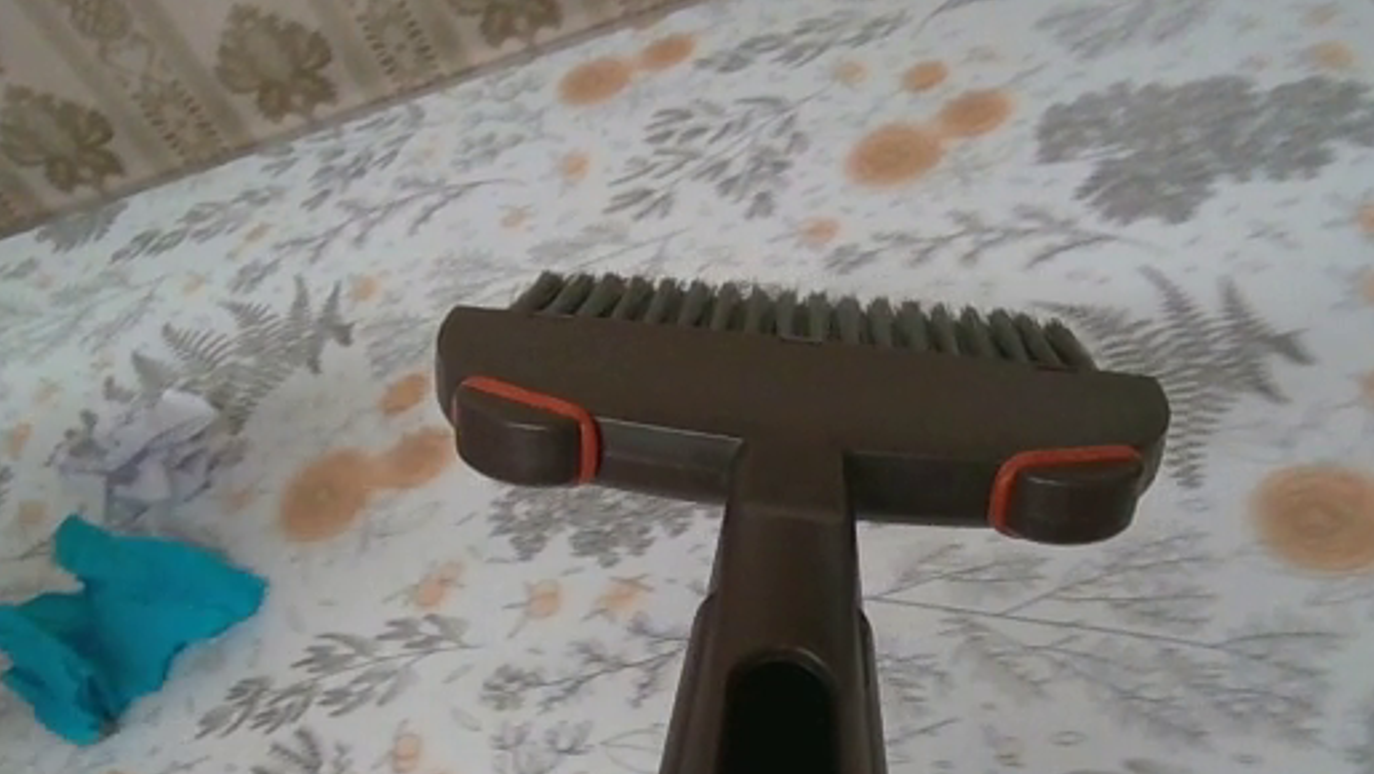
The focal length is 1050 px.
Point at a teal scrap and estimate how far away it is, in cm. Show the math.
Location: (118, 625)
Endpoints: (54, 545), (170, 671)
Apparent size = sqrt((170 - 54)**2 + (671 - 545)**2) = 171 px
Actual size ~ 6.9 cm
Depth = focal length * actual size / apparent size = 1050 * 6.9 / 171 = 42.4 cm
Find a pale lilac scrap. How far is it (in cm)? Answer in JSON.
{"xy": [145, 452], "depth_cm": 42.6}
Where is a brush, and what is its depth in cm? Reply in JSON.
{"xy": [799, 399], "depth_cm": 18.9}
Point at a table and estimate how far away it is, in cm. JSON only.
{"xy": [1252, 185], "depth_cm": 39.5}
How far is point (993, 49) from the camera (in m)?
0.477
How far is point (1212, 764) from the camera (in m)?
0.287
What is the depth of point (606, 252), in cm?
46.6
